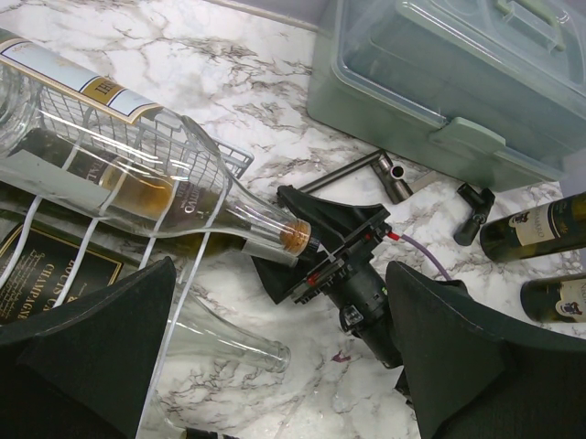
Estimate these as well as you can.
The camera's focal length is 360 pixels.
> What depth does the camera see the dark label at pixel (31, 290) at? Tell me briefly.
Somewhere near 254 mm.
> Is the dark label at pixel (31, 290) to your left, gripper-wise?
Yes
